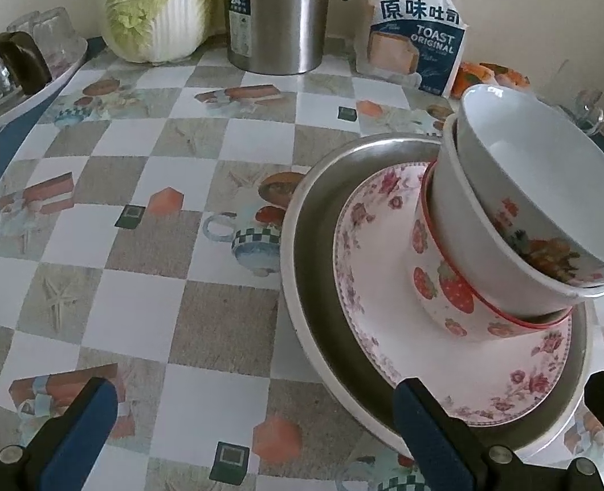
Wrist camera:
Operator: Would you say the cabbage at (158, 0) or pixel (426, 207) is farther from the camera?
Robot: I'd go with the cabbage at (158, 0).
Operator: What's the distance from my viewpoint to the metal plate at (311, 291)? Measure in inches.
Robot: I'd say 7.1 in.
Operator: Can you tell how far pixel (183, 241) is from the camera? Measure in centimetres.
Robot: About 25.5 cm from the camera.
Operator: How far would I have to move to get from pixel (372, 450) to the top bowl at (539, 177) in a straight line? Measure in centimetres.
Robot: Roughly 18.8 cm.
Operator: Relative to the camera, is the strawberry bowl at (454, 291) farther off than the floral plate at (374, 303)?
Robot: no
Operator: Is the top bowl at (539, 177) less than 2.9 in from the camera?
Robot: no
